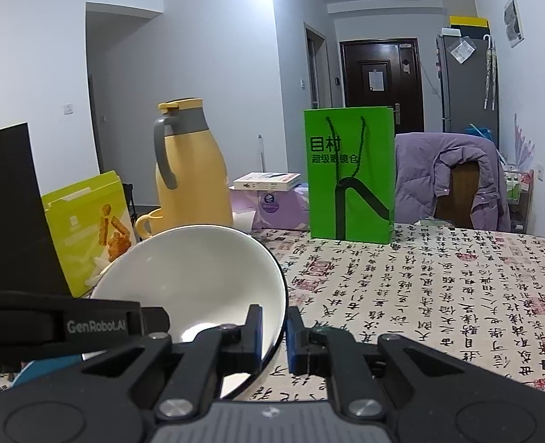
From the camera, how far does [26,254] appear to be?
1.362 feet

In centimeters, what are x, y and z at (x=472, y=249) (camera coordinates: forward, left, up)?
(57.1, -41.2, -5.3)

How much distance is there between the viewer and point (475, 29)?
2262 mm

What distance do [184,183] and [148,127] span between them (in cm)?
346.6

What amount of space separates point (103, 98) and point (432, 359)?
185.21 inches

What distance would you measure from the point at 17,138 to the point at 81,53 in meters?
2.701

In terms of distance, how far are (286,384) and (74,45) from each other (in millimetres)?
3145

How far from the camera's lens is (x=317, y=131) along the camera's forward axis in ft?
2.096

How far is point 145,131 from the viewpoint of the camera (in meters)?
3.611

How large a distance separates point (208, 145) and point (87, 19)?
12.282 feet

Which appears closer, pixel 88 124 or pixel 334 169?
pixel 334 169

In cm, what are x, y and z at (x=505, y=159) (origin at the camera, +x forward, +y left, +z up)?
(215.6, -195.8, 54.6)

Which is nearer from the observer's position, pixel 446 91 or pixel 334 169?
pixel 334 169

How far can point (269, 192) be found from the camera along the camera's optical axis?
0.749 meters

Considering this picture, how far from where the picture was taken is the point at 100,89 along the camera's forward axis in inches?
146.79

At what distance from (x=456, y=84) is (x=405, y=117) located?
192.7 centimetres

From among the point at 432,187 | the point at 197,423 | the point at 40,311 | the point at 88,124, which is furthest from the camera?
the point at 88,124

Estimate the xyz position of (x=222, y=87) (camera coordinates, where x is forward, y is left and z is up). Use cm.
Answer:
(302.8, 49.5, 135.2)

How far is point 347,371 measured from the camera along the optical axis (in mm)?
70

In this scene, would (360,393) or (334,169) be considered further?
(334,169)

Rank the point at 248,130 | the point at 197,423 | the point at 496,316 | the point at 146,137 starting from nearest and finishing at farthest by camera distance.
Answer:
the point at 197,423, the point at 496,316, the point at 248,130, the point at 146,137

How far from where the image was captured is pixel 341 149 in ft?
2.056

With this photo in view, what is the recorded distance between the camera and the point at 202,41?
9.683ft
